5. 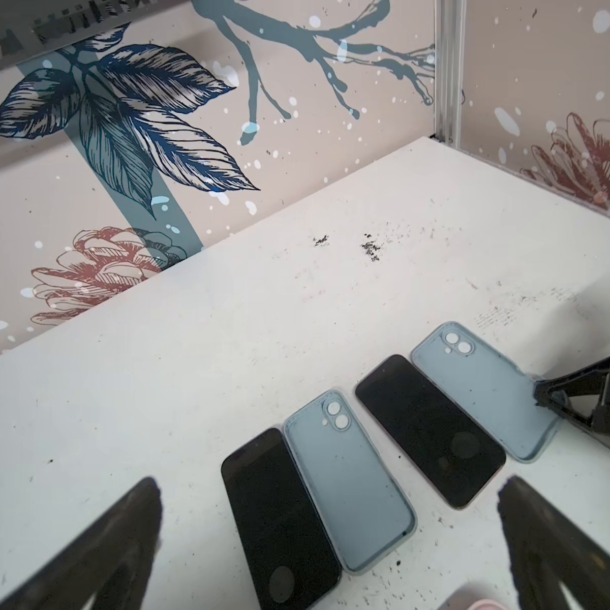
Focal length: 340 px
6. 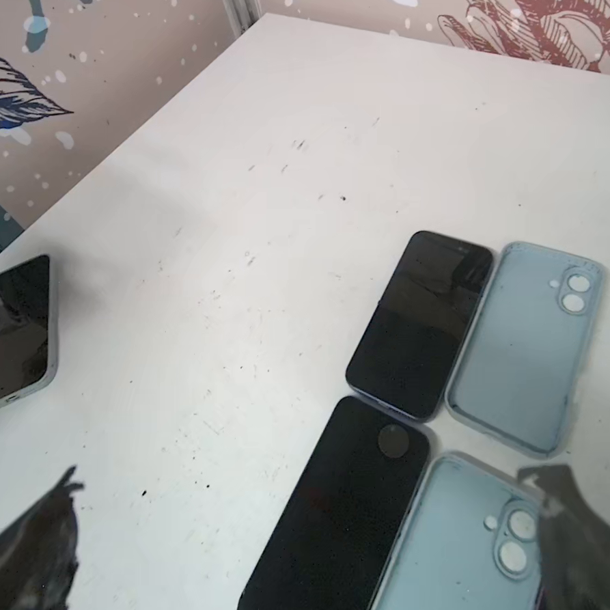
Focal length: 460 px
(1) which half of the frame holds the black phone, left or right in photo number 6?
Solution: Left
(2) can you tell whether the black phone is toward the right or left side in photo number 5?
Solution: Right
